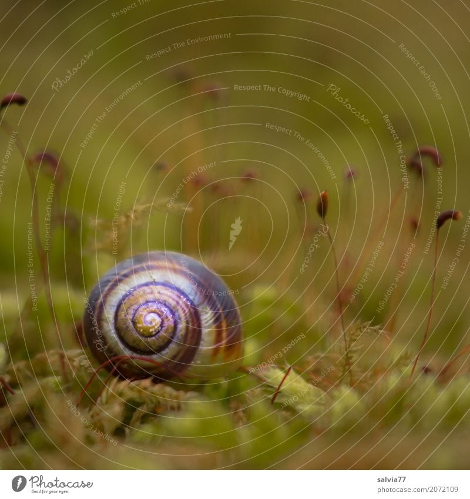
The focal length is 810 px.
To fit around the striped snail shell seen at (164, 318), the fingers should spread 2 cm.
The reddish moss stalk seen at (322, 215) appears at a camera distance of 11 cm.
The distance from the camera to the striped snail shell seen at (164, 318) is 10 cm.
